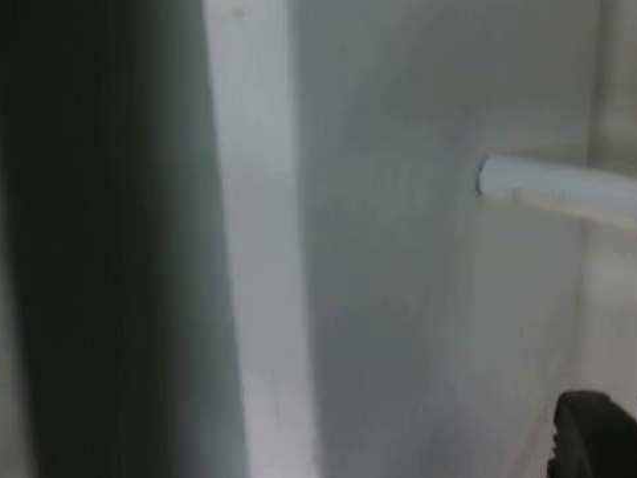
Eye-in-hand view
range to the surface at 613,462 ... 95 mm
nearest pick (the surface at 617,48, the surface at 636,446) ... The surface at 636,446
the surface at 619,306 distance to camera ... 161 mm
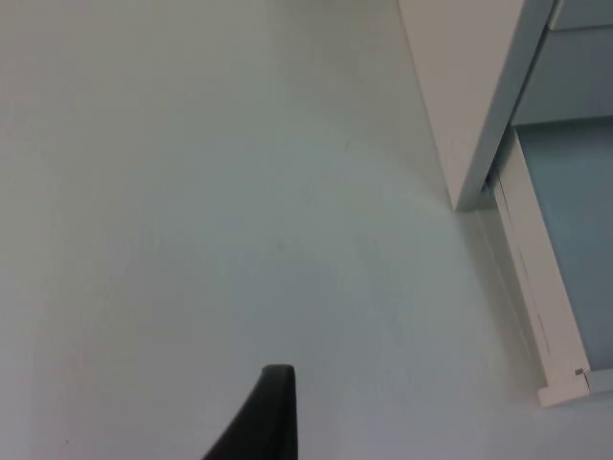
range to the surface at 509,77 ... 324 mm
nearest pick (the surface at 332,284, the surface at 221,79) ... The surface at 332,284
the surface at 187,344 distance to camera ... 403 mm
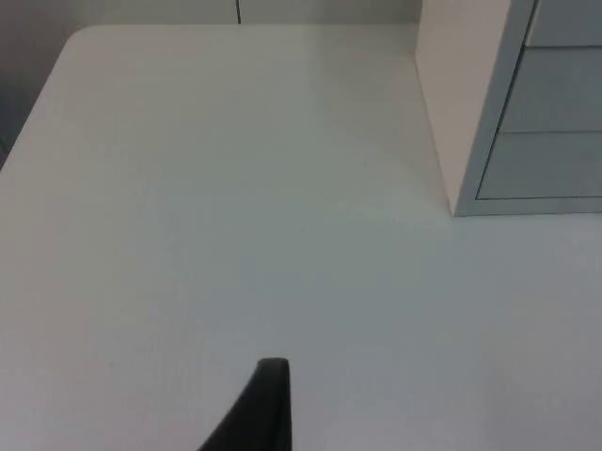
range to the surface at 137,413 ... 403 mm
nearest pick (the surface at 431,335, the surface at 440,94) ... The surface at 431,335
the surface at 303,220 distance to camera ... 522 mm
